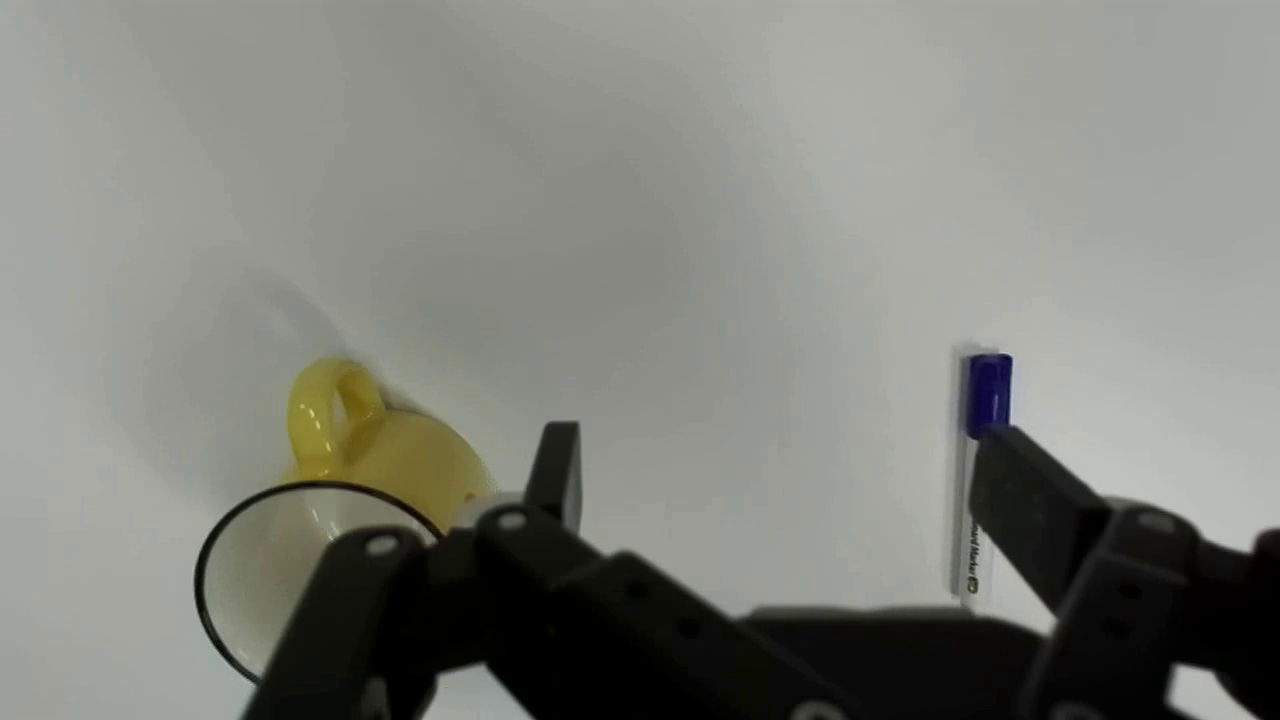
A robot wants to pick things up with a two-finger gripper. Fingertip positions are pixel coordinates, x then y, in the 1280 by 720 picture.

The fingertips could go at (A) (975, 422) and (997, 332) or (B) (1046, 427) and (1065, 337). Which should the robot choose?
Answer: A

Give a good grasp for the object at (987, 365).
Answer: [[944, 380], [1028, 376]]

